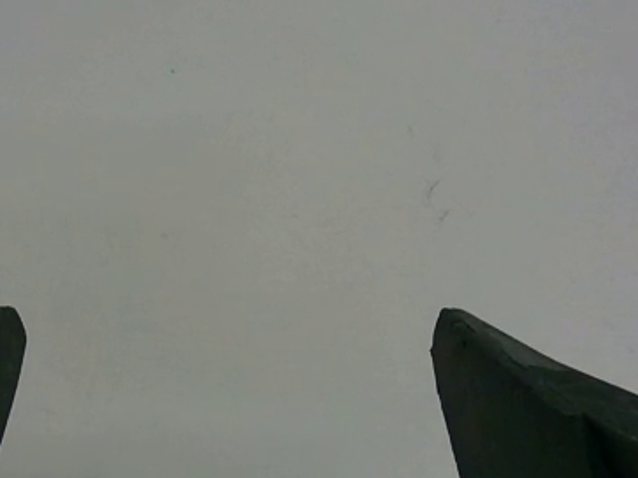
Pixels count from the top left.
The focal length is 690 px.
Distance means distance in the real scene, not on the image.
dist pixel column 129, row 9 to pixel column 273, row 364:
25.7 cm
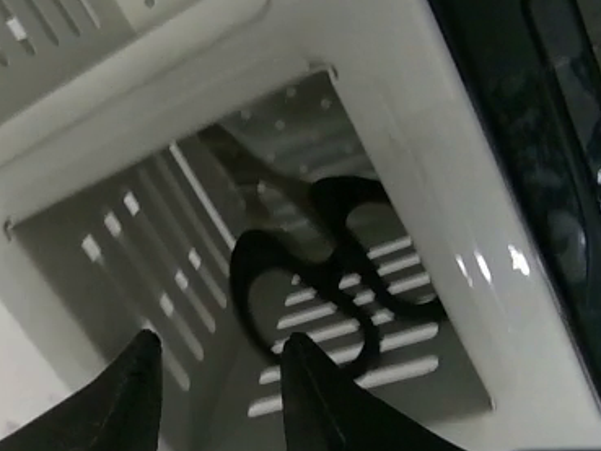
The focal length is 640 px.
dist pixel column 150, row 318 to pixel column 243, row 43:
8.0 cm
